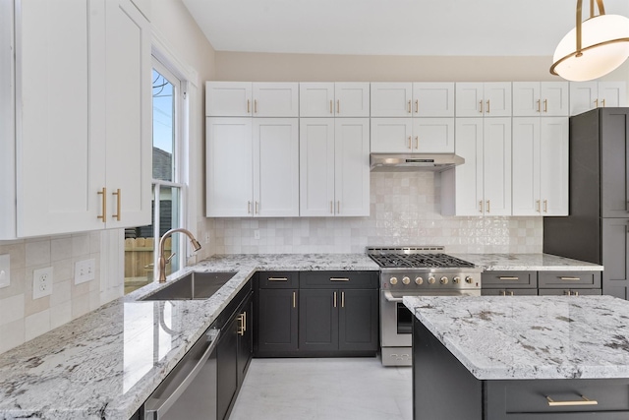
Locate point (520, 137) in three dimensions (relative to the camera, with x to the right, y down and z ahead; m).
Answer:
(2.06, -0.73, 3.10)

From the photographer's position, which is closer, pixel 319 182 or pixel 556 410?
pixel 556 410

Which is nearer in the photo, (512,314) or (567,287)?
(512,314)

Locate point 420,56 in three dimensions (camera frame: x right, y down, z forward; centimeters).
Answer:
(118, -172, 348)

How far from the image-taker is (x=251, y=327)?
8.87 feet

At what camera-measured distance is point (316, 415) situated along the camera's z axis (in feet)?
7.03

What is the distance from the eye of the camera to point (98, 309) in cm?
160

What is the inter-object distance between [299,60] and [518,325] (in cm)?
319

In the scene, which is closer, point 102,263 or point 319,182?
point 102,263

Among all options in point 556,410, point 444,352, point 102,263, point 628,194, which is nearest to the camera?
point 556,410

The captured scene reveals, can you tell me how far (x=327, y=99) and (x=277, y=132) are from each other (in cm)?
59

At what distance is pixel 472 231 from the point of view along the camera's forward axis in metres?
3.46

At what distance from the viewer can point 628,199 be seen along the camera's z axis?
270 cm

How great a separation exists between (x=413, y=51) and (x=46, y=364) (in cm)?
380

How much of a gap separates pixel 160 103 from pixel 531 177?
137 inches

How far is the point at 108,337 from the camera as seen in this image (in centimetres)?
125

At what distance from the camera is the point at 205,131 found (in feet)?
10.1

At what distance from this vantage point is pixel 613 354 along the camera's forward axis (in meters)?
1.02

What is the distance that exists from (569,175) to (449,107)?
1.36m

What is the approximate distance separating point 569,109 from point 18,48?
4055mm

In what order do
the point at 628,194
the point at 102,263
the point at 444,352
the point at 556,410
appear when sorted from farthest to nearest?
the point at 628,194 → the point at 102,263 → the point at 444,352 → the point at 556,410

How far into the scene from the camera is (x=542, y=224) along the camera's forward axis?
348 cm

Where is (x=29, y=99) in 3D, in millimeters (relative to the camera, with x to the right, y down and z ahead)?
(-811, -314, 886)
